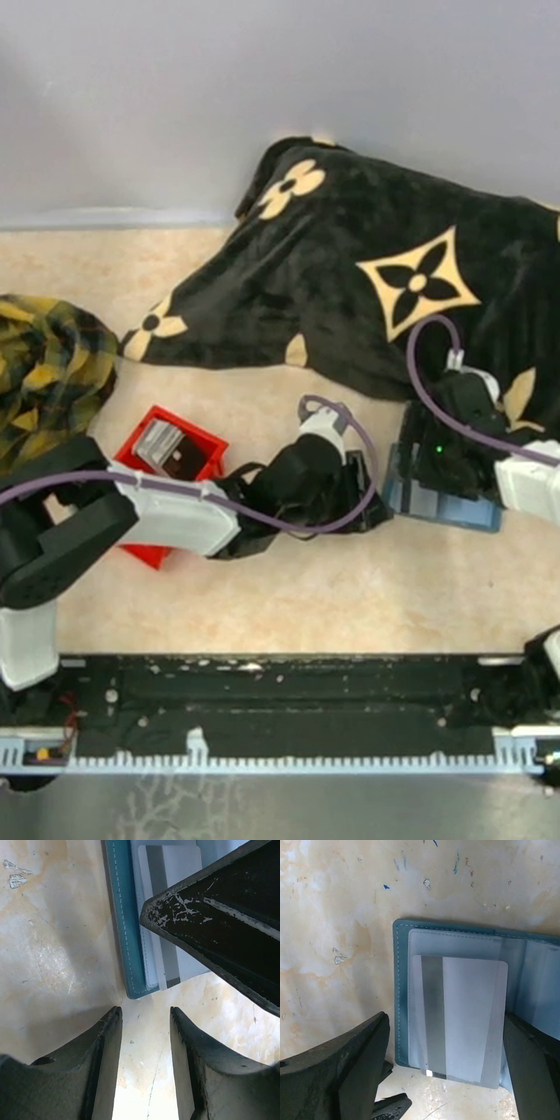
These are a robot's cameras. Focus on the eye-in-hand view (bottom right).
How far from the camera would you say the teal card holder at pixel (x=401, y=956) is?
16.1 cm

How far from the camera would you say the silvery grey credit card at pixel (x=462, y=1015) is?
14.9 cm

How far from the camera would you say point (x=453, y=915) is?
14.2 cm

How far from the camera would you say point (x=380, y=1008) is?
18.5 cm

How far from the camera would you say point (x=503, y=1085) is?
15.8 cm

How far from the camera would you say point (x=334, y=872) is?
16.3 cm

